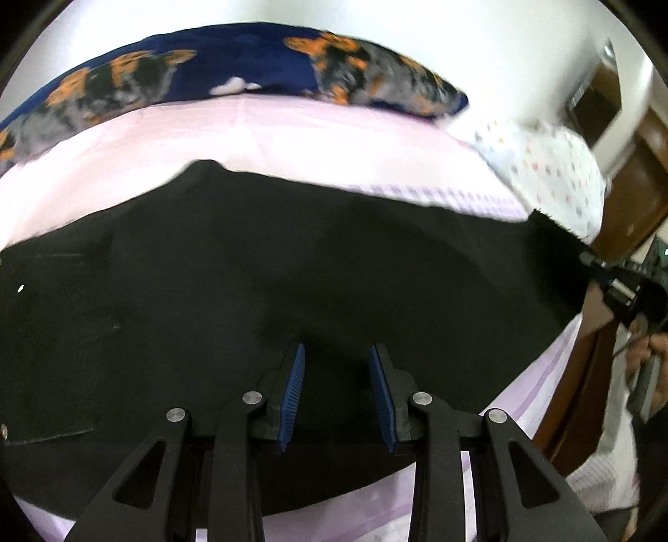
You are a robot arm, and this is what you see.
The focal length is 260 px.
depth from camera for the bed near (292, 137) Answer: 259 mm.
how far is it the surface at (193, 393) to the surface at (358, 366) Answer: 90 mm.
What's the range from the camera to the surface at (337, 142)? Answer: 282 mm.
